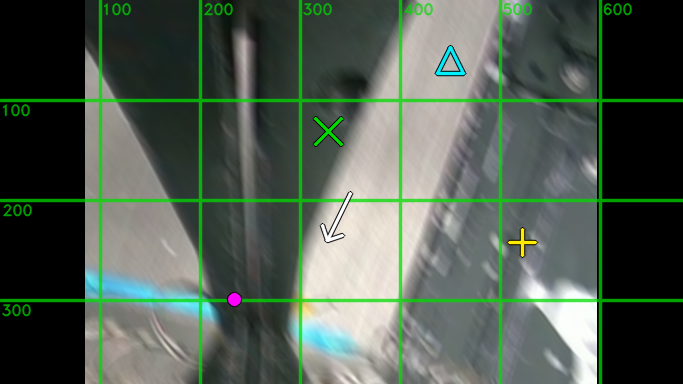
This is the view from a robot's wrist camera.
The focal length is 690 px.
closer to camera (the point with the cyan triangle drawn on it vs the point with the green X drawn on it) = the point with the green X drawn on it
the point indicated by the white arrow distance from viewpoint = 37.3 centimetres
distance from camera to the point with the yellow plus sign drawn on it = 39.8 centimetres
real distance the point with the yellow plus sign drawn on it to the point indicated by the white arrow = 11.2 centimetres
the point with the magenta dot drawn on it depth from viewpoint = 13.6 centimetres
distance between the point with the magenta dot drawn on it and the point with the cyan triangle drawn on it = 31.1 centimetres
